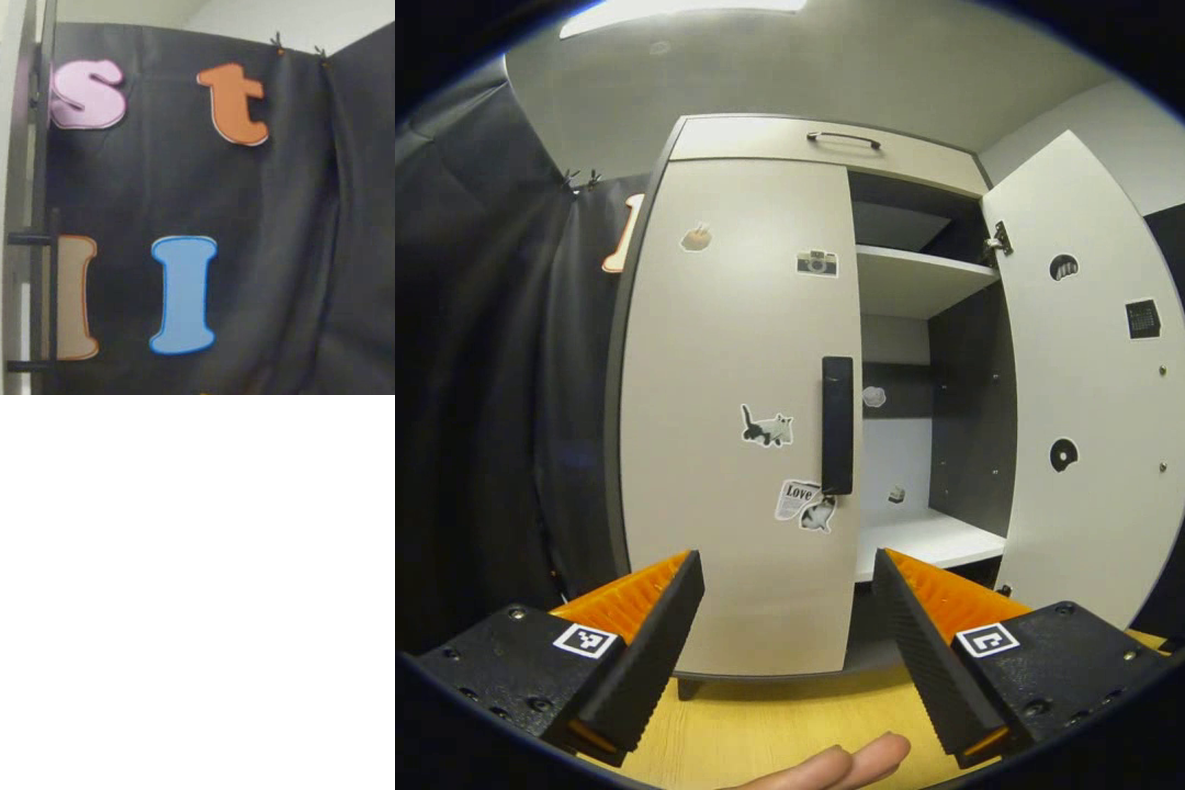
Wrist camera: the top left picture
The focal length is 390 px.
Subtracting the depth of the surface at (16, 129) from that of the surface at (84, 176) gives 0.58 m.
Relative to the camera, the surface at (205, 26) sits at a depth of 2.02 m.
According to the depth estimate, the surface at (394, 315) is 0.78 m from the camera.
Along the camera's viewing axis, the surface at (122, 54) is 0.95 m out.
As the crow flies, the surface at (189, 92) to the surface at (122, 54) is 0.21 m.
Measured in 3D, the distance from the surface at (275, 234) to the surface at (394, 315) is 0.37 m.
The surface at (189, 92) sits 0.97 m from the camera.
